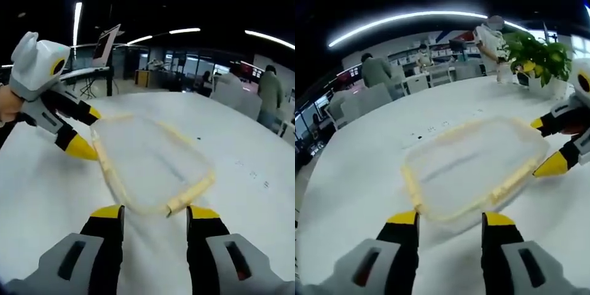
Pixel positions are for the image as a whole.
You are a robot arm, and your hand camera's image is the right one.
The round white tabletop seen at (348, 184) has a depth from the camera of 0.248 m.
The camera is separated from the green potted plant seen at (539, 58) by 0.304 m.
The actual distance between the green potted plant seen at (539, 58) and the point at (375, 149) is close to 0.666 m.
